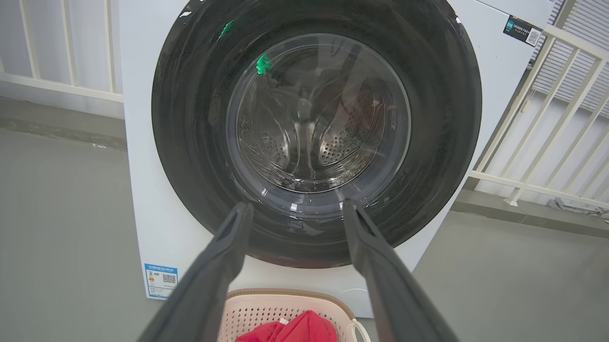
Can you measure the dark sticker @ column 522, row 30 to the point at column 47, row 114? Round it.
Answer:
159 cm.
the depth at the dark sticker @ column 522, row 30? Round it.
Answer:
32 cm.
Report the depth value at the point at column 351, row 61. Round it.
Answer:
33 cm.
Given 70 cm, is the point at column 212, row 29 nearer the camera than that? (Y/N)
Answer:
Y.
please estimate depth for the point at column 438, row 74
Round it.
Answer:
30 cm.
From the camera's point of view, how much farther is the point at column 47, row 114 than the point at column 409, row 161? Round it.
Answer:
60 cm.
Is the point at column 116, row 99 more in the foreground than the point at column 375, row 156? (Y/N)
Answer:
N.
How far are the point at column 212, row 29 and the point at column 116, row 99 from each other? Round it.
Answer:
99 cm.
